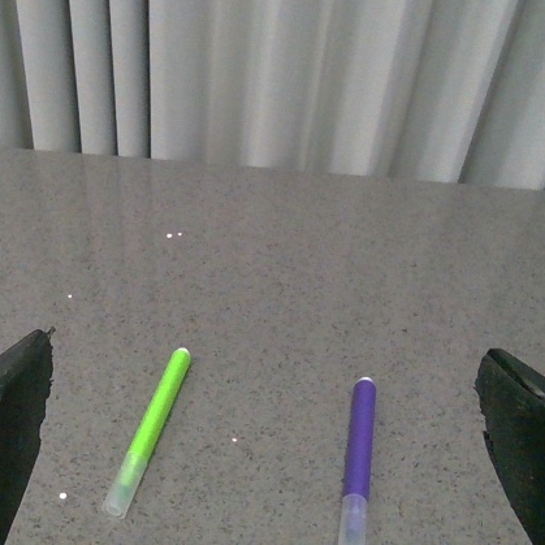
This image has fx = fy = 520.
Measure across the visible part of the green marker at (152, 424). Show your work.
Real span ~ 12.9 cm
Edge pixels: (112, 514), (186, 349)
Span in the image = sqrt((186 - 112)**2 + (514 - 349)**2) = 181 px
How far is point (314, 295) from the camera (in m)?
0.485
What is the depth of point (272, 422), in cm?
36.4
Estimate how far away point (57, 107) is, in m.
0.692
